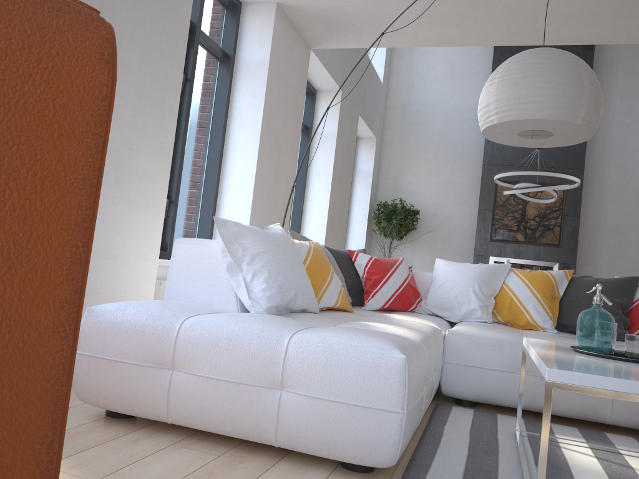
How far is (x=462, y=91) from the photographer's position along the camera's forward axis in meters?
9.43

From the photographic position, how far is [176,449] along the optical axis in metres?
1.82

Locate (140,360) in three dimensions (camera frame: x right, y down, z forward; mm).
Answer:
(-635, 431, 1966)

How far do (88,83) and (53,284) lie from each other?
0.43 feet

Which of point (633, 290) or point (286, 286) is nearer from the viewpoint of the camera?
point (286, 286)

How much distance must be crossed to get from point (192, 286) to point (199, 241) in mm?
210

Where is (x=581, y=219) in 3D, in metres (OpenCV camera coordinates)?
(4.12, -0.32, 8.70)

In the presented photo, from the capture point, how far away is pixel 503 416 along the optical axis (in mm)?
2819

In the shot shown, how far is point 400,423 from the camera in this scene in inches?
66.5

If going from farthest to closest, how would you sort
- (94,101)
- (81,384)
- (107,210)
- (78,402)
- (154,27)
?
1. (154,27)
2. (107,210)
3. (78,402)
4. (81,384)
5. (94,101)

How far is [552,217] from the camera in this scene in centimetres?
851

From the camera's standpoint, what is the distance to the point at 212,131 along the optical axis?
496cm

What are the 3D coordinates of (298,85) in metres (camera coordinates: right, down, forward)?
(-0.21, -1.58, 5.66)

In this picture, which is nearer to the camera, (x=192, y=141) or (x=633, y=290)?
(x=633, y=290)

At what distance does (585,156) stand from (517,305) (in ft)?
20.8

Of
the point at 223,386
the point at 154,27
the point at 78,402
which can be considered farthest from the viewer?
the point at 154,27

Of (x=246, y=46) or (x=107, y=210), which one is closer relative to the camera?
(x=107, y=210)

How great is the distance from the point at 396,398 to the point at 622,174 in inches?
329

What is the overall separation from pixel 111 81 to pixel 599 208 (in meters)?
9.43

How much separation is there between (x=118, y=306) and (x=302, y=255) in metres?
1.05

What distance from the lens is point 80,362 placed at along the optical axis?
6.71 ft

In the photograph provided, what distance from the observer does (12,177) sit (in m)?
0.33

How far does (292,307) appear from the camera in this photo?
2509 millimetres
